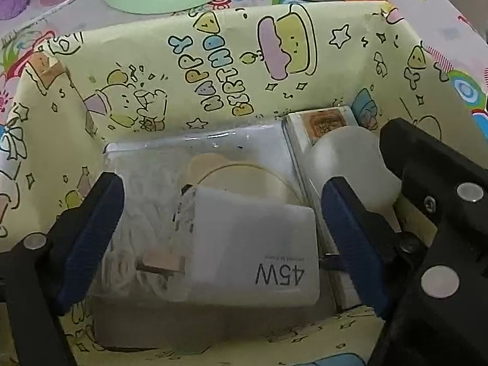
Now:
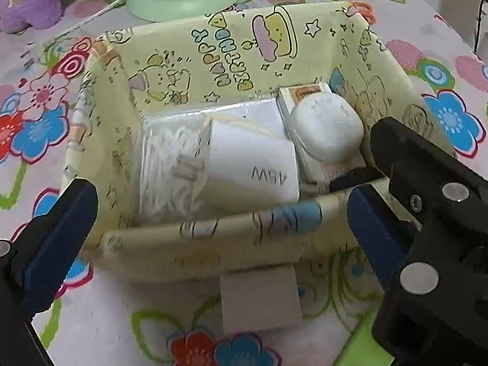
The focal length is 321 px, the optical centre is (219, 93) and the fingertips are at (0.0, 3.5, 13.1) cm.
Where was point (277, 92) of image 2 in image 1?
[284, 118]
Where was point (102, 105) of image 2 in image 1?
[40, 147]
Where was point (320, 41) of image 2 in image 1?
[347, 54]
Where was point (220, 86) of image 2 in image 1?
[208, 110]
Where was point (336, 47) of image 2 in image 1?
[367, 62]
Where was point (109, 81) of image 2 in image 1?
[51, 110]
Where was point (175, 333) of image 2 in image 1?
out of view
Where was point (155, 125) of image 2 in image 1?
[122, 158]
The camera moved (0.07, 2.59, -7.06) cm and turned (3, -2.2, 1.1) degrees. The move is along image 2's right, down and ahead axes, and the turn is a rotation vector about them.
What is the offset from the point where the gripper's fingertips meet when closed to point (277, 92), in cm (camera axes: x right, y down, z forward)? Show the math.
In image 1: (284, 118)
Lens distortion: small
Without the rotation = (284, 118) rotated by (-3, 2.2, -1.1) degrees = (298, 134)
Parallax in y = 134 - 92 = 42 px
Pixels from centre = 134 - 93 = 41 px
Depth = (focal length * move down - pixels from centre * move ahead) / parallax = (321 * 2.59 - 41 * (-7.06)) / 42 = (831.39 - (-289.46)) / 42 = 1120.85 / 42 = 26.7 cm
Right of the camera = (x - centre x) * depth / focal length = (277 - 219) * 26.7 / 321 = 4.8 cm
Down from the camera = (y - centre y) * depth / focal length = (92 - 93) * 26.7 / 321 = -0.1 cm
Offset = (right, down, depth) - fingertips = (4.8, -0.1, 26.7) - (0.0, 3.5, 13.1) = (4.8, -3.6, 13.6) cm
Between the fingers? no
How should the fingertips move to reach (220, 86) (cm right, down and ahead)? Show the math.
In image 1: (208, 110)
Lens distortion: small
Without the rotation = (208, 110) rotated by (-3, 2.2, -1.1) degrees = (221, 127)
Parallax in y = 127 - 86 = 41 px
Pixels from centre = 127 - 93 = 34 px
Depth = (focal length * move down - pixels from centre * move ahead) / parallax = (321 * 2.59 - 34 * (-7.06)) / 41 = (831.39 - (-240.04)) / 41 = 1071.43 / 41 = 26.1 cm
Right of the camera = (x - centre x) * depth / focal length = (220 - 219) * 26.1 / 321 = 0.1 cm
Down from the camera = (y - centre y) * depth / focal length = (86 - 93) * 26.1 / 321 = -0.6 cm
Offset = (right, down, depth) - fingertips = (0.1, -0.6, 26.1) - (0.0, 3.5, 13.1) = (0.1, -4.1, 13.0) cm
Between the fingers? no
